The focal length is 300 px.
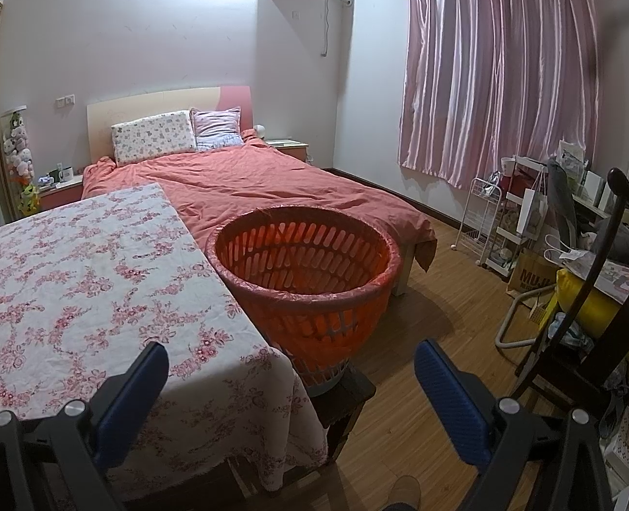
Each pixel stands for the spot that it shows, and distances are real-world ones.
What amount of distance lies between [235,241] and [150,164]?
180.3cm

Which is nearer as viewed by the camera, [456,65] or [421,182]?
[456,65]

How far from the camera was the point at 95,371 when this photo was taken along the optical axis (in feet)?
0.60

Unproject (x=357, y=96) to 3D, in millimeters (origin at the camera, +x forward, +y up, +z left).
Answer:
(2906, 1724, -494)

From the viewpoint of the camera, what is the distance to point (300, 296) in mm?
316

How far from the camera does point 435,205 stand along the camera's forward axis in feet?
8.41

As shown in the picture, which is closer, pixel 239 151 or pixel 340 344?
pixel 340 344

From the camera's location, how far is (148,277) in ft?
1.00

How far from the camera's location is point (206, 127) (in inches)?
87.69

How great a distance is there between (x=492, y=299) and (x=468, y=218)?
3.094 ft

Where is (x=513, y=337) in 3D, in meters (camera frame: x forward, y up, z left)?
(1.245, -0.405, -1.032)

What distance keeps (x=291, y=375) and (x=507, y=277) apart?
6.625 ft

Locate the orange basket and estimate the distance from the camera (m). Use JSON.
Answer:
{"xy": [309, 281], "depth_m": 0.594}

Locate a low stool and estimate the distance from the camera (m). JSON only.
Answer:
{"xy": [350, 390], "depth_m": 0.523}

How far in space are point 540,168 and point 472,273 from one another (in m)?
0.83

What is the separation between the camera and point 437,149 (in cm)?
233.2

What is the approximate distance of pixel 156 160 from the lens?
190.8 cm

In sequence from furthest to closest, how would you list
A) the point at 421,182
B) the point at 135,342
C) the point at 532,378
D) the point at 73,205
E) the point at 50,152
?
1. the point at 421,182
2. the point at 50,152
3. the point at 532,378
4. the point at 73,205
5. the point at 135,342

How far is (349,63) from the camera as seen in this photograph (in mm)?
2826
